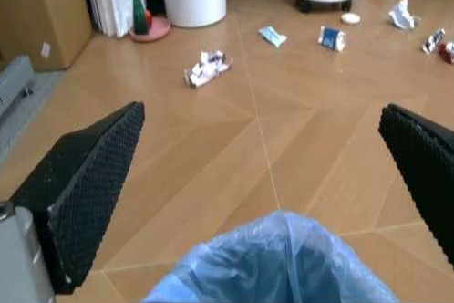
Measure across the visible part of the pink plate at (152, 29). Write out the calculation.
Physical size ≈ 21.2 cm
Opposite edges: (135, 40), (168, 21)
Size in the image = √((168 − 135)² + (40 − 21)²) = 38 px
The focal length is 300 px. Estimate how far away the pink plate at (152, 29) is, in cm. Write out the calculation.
Distance from the camera = focal length × physical size ÷ size in the image = 300 × 21.2 ÷ 38 = 167.4 cm
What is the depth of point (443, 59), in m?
1.218
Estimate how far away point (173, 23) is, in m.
1.636
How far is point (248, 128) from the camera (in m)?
0.967
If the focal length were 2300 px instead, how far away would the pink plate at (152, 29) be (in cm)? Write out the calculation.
Distance from the camera = focal length × physical size ÷ size in the image = 2300 × 21.2 ÷ 38 = 1283.2 cm
